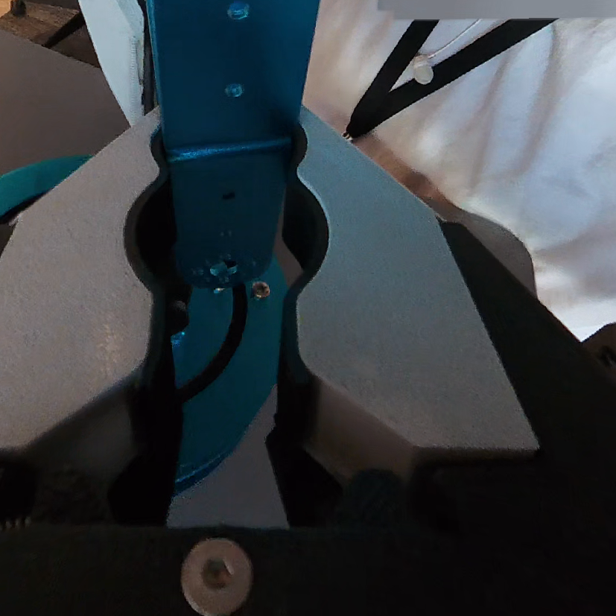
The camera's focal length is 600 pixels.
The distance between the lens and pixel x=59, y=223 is 0.09 meters.
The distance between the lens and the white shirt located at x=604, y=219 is 0.36 meters.
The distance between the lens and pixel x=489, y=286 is 0.09 meters.
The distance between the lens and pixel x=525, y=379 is 0.08 meters.
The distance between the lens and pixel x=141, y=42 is 0.13 meters.
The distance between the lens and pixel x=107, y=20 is 0.13 meters.
